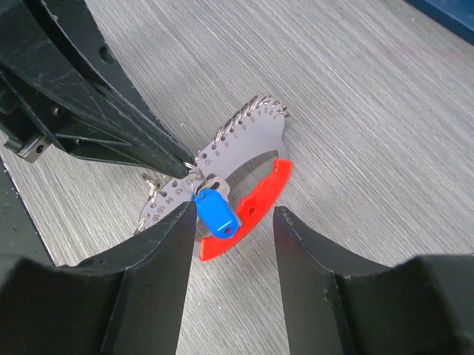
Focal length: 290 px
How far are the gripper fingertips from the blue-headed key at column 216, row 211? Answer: My estimate: 64 millimetres.
